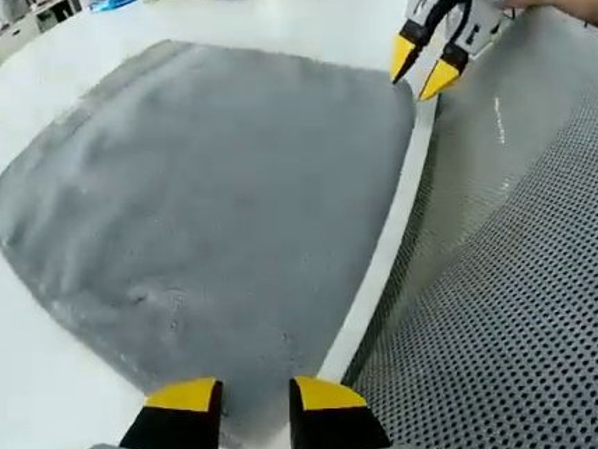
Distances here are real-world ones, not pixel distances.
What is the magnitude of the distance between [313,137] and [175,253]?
137mm

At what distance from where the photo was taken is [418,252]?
0.19 meters

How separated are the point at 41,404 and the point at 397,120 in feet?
1.19

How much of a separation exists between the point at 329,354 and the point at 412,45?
0.882 ft

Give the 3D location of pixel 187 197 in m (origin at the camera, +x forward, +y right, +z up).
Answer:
(0.188, -0.074, 0.018)

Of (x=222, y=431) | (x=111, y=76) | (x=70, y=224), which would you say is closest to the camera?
(x=222, y=431)

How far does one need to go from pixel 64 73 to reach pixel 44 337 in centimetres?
44.0

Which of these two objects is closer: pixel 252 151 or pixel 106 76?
pixel 252 151

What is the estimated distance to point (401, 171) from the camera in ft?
0.73

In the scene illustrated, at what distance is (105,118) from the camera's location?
240mm

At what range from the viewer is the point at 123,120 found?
23.5cm

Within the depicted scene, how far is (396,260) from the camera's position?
7.11 inches

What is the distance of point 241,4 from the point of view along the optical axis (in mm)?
462

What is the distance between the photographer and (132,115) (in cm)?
24.0

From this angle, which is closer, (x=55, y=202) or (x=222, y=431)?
(x=222, y=431)

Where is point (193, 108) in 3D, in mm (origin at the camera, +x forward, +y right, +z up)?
(244, -93, 108)

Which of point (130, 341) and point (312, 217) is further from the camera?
point (312, 217)

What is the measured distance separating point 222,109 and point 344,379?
23.0 cm

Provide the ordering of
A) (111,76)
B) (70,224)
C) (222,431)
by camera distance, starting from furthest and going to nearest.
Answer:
(111,76) → (70,224) → (222,431)

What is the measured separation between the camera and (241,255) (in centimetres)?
16.8

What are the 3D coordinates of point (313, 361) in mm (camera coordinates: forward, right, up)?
(142, 9, -70)

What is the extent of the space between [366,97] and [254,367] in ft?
0.85

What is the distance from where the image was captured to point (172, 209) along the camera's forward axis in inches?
7.17
